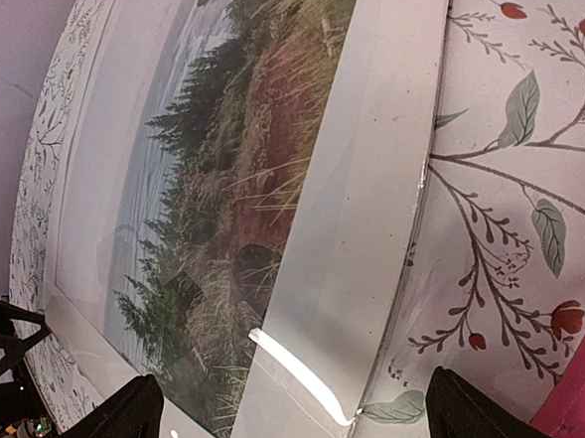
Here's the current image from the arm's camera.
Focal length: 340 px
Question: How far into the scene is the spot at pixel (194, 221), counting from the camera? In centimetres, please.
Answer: 15.6 centimetres

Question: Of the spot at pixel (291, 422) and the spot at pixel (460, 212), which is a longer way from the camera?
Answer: the spot at pixel (291, 422)

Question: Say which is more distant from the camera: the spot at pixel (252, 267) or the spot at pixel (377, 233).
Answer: the spot at pixel (252, 267)

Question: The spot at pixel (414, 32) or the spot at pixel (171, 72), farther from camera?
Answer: the spot at pixel (171, 72)

